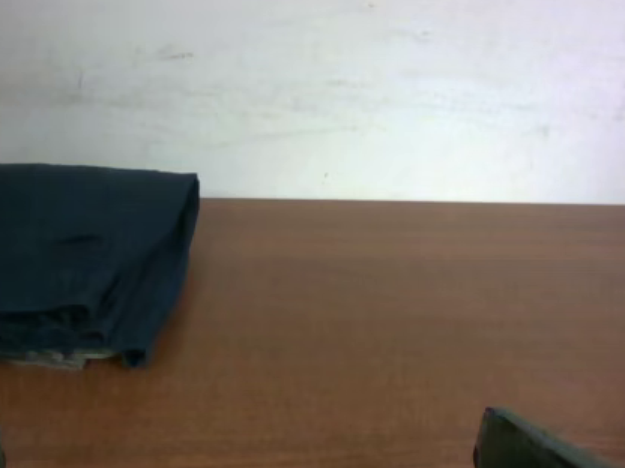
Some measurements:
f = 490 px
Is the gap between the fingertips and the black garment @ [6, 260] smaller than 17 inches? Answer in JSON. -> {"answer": true}
